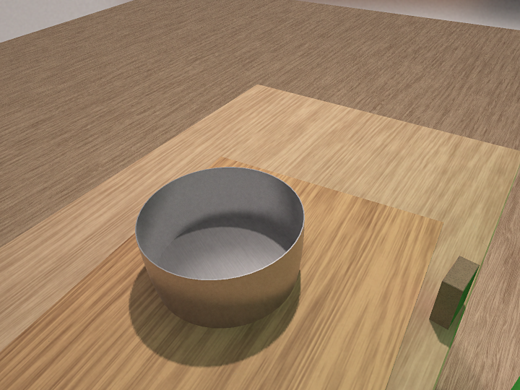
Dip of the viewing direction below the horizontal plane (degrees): 38
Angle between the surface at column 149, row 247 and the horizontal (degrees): 86
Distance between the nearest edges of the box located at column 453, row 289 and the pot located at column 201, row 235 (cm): 17.5
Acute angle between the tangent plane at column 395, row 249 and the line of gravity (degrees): 90
